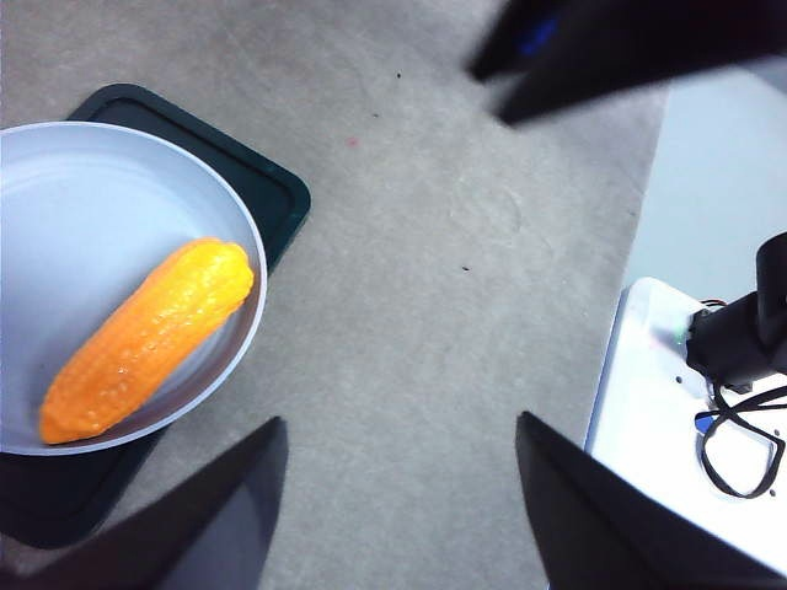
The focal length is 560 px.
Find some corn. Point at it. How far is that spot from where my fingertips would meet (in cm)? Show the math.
Where the fingertips would meet: at (407, 429), depth ≈ 12.3 cm
Corn: at (149, 338), depth ≈ 29.6 cm
Ahead = object depth - fingertip depth = 29.6 - 12.3 = 17.3 cm
Right of the fingertips ≈ -13.4 cm
Down from the fingertips ≈ -0.7 cm
Total distance = sqrt(ahead^2 + right^2 + down^2) = sqrt(17.3^2 + (-13.4)^2 + (-0.7)^2) = 21.9 cm
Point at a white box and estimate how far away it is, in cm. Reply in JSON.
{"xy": [689, 419], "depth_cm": 43.3}
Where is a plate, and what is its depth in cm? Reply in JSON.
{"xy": [74, 209], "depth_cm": 35.1}
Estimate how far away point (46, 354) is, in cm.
31.2
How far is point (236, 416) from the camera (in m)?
0.335
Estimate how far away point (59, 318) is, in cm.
32.2
